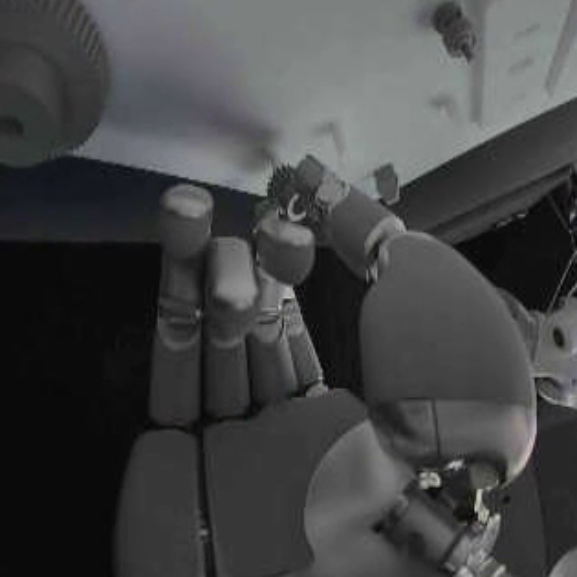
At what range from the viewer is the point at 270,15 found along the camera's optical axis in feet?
0.20

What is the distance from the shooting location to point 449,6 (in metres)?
0.06

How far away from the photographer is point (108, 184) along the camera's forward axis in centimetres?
12.3

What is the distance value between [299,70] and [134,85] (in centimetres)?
6.6

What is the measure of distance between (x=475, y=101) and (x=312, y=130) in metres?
0.11

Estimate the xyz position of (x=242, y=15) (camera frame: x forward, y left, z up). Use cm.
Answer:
(5.9, 1.8, 6.8)

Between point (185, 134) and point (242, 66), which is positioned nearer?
point (242, 66)

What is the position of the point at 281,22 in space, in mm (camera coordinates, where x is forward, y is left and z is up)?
(64, 5, 71)

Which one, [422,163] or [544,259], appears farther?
[544,259]

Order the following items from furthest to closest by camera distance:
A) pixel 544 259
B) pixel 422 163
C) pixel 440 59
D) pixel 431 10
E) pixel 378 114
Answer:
pixel 544 259 > pixel 422 163 > pixel 378 114 > pixel 440 59 > pixel 431 10

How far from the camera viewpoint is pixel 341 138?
127mm

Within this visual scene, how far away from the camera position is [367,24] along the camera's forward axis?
6.7cm

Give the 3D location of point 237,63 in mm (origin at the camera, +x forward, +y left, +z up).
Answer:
(76, 22, 66)

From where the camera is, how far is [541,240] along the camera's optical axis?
148.1 centimetres

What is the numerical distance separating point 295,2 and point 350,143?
0.10 meters

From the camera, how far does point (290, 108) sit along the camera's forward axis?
0.346 ft

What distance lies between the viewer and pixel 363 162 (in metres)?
0.17

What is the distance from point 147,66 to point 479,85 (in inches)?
6.53

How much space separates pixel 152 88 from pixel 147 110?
11 mm

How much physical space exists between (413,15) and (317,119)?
0.06 m

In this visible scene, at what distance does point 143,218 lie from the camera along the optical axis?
17.4 cm

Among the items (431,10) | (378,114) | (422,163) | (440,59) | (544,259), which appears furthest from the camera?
(544,259)

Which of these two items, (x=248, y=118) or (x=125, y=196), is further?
(x=125, y=196)
